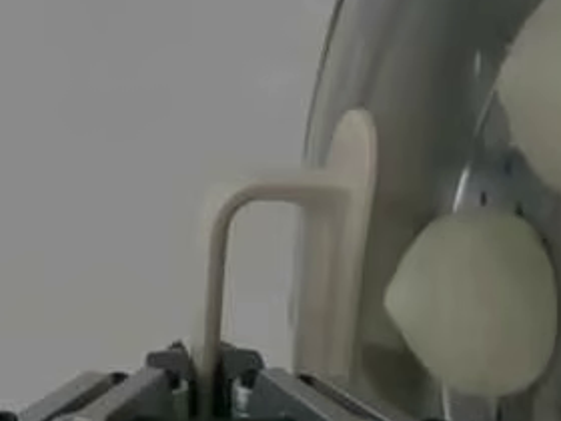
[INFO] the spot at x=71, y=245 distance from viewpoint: 0.458 m
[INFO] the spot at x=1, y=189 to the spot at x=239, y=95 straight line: 0.180 m
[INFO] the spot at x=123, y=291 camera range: 0.473 m
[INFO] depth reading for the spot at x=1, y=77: 0.423 m
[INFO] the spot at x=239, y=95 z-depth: 0.461 m
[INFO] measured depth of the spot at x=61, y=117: 0.437 m
